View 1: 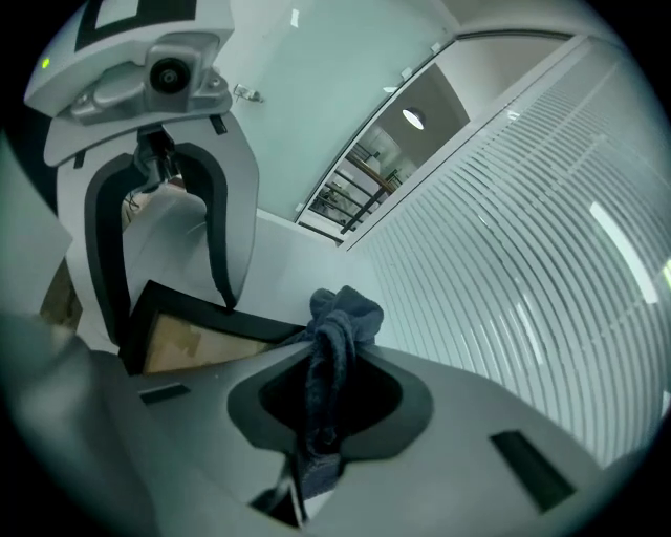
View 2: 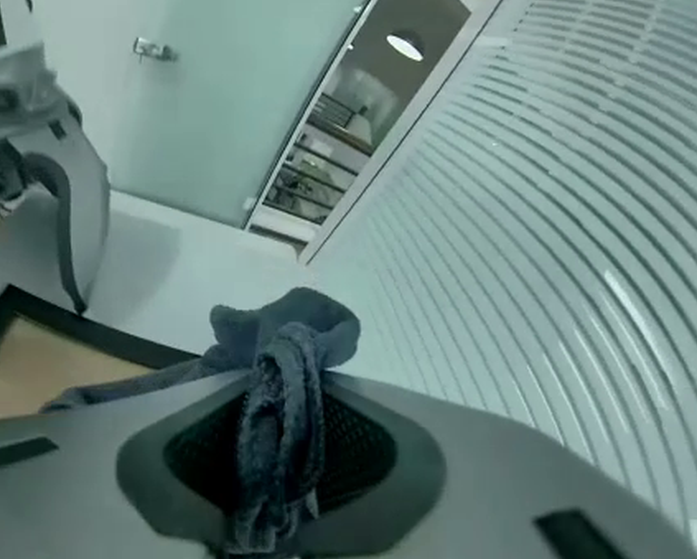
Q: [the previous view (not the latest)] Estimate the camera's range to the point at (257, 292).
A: 119mm
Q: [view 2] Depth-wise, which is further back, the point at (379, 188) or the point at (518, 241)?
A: The point at (379, 188)
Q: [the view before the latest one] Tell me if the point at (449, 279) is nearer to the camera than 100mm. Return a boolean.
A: False
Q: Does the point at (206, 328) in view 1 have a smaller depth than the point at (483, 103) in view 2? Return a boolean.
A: True
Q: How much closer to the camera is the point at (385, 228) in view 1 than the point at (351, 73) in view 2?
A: 2056mm
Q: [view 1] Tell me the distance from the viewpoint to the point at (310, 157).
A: 1084mm
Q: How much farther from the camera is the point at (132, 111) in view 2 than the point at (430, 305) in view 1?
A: 408mm
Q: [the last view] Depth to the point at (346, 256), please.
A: 538mm
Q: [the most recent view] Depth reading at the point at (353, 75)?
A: 2574mm
